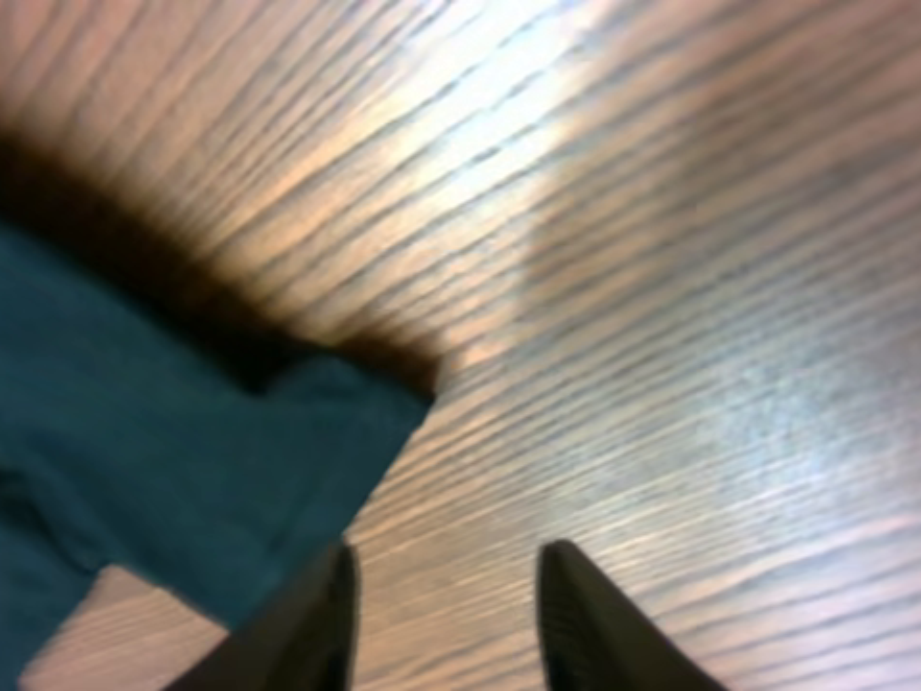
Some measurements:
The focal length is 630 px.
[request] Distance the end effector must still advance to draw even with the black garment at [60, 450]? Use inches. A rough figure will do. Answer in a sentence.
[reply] Measured along the approach axis, the fingertips are short of the black garment at [60, 450] by 5 inches.
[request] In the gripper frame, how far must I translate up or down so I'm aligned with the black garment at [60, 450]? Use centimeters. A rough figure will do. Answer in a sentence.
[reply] The up/down offset of the black garment at [60, 450] from the tool axis, in the gripper's frame, is 6 centimeters down.
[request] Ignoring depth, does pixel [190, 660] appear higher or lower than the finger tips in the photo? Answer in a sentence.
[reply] Pixel [190, 660] is lower in the photo.
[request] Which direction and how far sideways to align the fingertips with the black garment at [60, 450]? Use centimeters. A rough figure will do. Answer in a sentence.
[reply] To be in line with the black garment at [60, 450], the fingertips should slide 14 centimeters to the left.
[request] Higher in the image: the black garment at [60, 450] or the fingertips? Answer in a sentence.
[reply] The black garment at [60, 450] is higher in the image.
